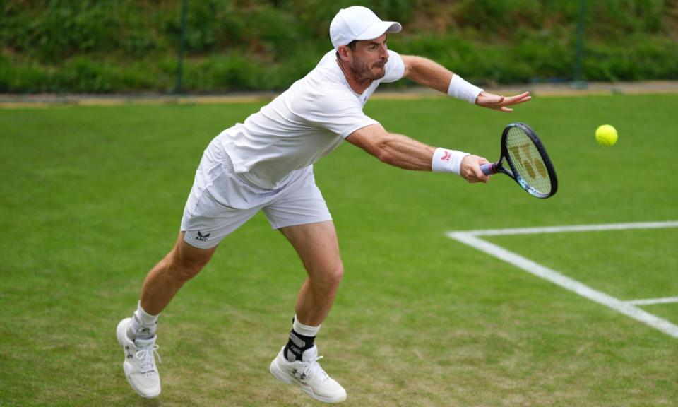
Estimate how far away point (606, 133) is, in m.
11.91
